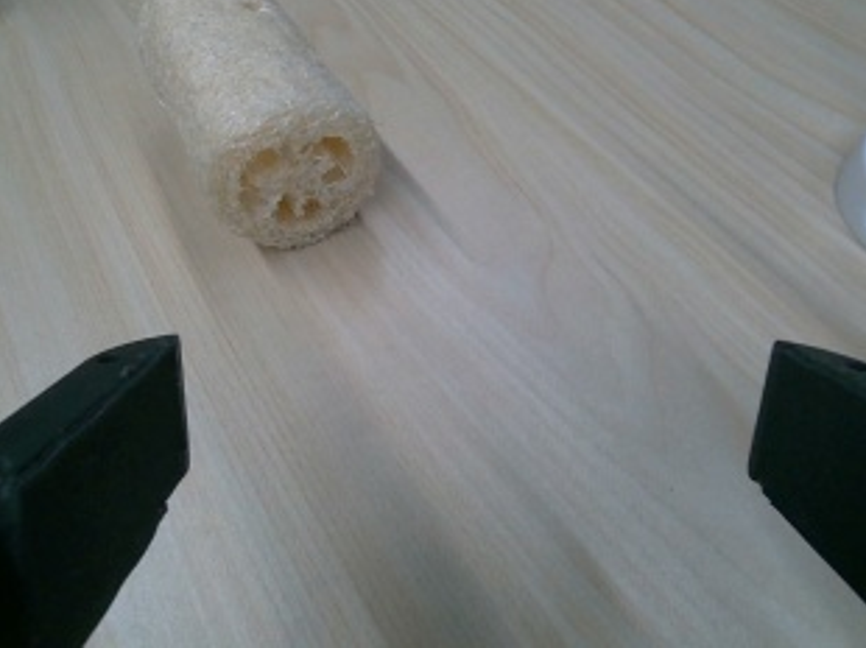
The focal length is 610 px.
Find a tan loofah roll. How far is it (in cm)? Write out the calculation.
Position in the image: (275, 124)
Opposite edges: (185, 139), (325, 69)
Size in pixels = sqrt((325 - 185)^2 + (139 - 69)^2) = 157 px
Physical size: about 4.1 cm
Distance = focal length * physical size / size in pixels = 610 * 4.1 / 157 = 15.9 cm
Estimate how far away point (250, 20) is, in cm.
17.2
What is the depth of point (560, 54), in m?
0.227
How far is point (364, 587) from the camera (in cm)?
13.5
